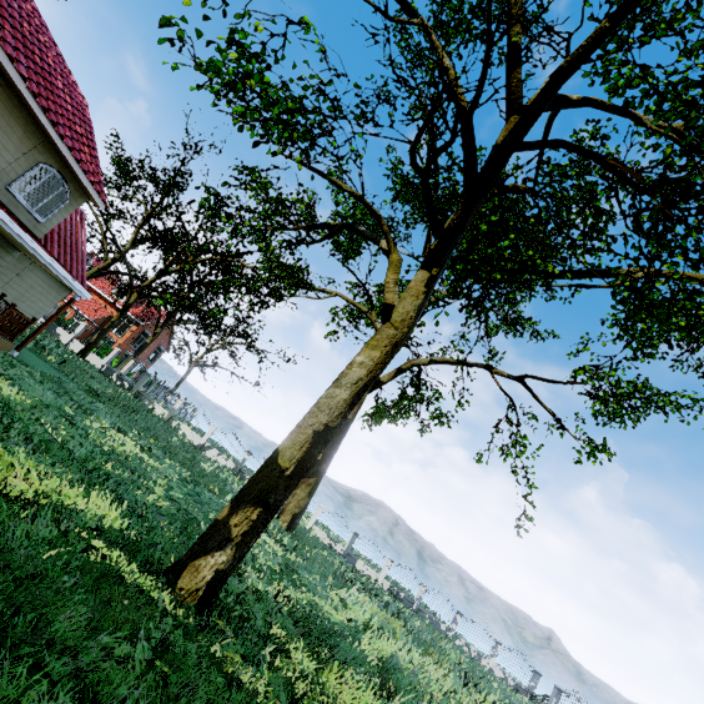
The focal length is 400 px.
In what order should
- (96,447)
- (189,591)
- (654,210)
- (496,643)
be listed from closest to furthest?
(189,591) → (654,210) → (96,447) → (496,643)

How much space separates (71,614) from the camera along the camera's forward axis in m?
3.61

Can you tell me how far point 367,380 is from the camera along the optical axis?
7806 millimetres

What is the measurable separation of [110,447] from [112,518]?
17.3ft

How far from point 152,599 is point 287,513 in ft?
53.7

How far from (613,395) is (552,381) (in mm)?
3213

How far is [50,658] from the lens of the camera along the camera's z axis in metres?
3.10

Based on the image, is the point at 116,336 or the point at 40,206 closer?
the point at 40,206

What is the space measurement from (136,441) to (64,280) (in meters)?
6.14

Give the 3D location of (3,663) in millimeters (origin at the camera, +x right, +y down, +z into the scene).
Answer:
(-2528, 2249, 2865)

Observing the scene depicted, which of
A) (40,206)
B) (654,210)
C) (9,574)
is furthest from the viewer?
(40,206)

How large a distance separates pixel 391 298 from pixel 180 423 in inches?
996

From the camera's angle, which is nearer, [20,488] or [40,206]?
[20,488]

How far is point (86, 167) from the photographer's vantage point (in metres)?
14.5

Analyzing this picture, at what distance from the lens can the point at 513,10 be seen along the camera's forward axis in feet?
32.5

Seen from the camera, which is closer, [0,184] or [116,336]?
[0,184]

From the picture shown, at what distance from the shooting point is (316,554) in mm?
19759

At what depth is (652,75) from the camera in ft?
29.0

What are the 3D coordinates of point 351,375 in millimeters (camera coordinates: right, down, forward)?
(-21, 434, 7729)

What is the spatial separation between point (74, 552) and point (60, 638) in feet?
5.97

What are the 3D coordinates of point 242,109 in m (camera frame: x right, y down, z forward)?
(-1.81, -4.02, 6.48)

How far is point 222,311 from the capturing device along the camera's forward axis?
2817 centimetres

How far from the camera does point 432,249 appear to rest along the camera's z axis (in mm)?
9309
